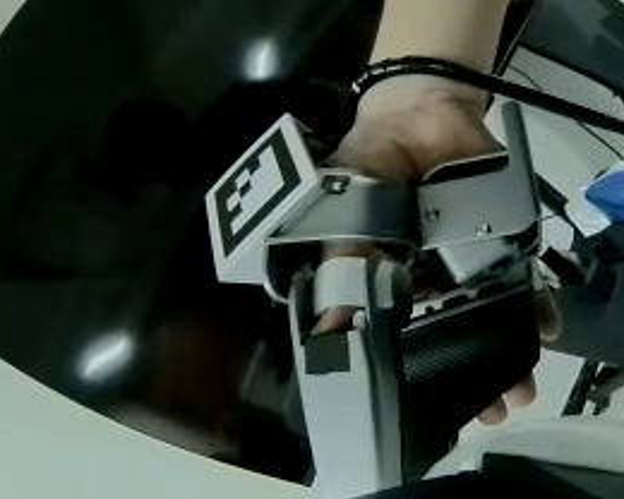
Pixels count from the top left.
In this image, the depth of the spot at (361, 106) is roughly 18.0 cm.
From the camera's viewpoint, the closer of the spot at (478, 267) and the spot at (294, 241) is the spot at (478, 267).
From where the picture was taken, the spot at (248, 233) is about 15.8 cm away.
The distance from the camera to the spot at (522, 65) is 81.0 cm.
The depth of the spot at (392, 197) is 13.3 cm.
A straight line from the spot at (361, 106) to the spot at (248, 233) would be 8.3 cm long.
